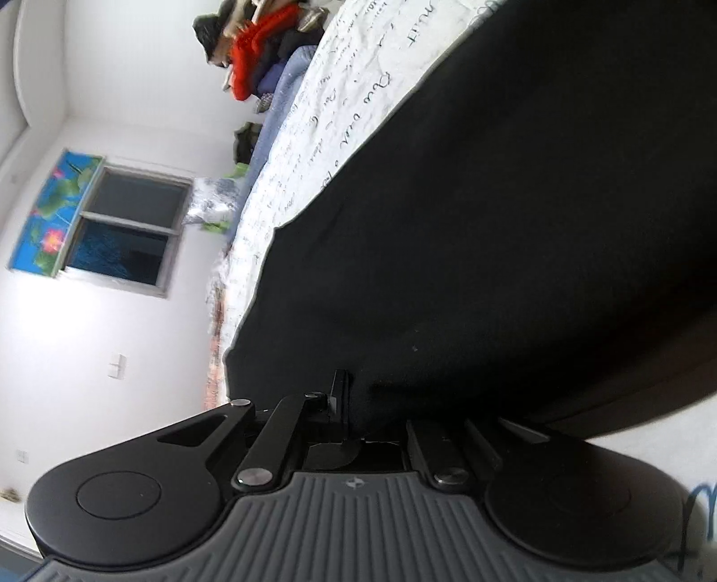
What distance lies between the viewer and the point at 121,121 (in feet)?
7.20

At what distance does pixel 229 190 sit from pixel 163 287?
889 millimetres

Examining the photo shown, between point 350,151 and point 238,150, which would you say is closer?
point 350,151

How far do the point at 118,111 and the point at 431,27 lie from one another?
134.34 inches

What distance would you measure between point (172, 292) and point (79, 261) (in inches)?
35.26

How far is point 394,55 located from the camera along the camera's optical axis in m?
0.16

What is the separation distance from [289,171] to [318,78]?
14.6 cm

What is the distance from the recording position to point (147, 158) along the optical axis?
235.2 cm

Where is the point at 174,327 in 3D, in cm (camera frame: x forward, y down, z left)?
(211.4, 16.6, 132.5)

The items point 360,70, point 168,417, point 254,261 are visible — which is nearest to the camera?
point 360,70

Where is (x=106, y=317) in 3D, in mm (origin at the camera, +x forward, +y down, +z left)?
(1890, 96, 1831)

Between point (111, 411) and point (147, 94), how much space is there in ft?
8.39

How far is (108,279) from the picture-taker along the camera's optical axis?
6.506ft

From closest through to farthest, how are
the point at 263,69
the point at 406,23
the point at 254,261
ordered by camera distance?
1. the point at 406,23
2. the point at 254,261
3. the point at 263,69

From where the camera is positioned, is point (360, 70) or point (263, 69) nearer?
point (360, 70)

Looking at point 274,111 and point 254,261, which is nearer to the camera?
point 254,261

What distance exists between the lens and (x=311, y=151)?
1.002 feet

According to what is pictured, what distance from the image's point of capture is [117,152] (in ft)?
7.28

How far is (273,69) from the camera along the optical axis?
1427 millimetres

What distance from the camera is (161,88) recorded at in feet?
6.51

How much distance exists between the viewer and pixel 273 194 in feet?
1.57

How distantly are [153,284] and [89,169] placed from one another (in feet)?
4.60

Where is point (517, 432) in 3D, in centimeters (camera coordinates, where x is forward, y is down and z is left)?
(7.0, 3.1, -3.8)
